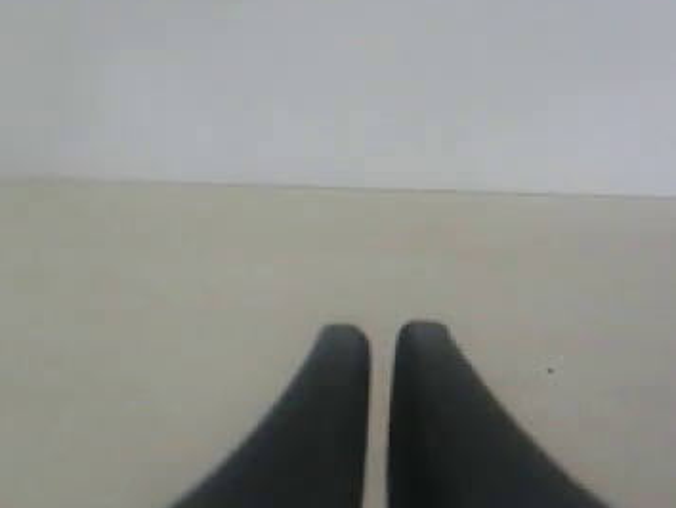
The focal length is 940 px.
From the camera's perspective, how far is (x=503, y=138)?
2.159 feet

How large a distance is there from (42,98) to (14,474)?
0.334 meters

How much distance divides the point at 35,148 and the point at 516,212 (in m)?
0.365

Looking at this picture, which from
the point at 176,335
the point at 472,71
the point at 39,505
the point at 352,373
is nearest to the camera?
the point at 352,373

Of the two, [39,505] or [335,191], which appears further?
[335,191]

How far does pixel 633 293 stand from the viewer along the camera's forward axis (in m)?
0.553

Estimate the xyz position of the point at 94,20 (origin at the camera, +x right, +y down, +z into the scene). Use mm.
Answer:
(-170, -164, 660)

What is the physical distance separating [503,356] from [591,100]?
22.0 centimetres

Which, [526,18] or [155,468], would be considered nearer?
[155,468]

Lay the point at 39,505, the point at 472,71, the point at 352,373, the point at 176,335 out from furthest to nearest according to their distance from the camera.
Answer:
the point at 472,71, the point at 176,335, the point at 39,505, the point at 352,373

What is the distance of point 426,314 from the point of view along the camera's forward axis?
0.549 meters

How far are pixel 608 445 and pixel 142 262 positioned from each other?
330mm

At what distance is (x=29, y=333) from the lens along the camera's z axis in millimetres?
564

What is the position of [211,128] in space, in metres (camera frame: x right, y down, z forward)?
(-0.093, -0.092, 0.693)

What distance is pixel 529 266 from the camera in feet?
1.936

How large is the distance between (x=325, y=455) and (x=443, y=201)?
608 mm

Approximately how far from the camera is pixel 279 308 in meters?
0.568

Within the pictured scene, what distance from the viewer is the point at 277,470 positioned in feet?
0.267

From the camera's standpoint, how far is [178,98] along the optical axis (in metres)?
0.683

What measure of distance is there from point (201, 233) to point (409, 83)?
0.180m

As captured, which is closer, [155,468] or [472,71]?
[155,468]

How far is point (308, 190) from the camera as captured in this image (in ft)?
2.349

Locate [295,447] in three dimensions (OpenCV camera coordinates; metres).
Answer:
(-0.004, 0.017, 0.085)
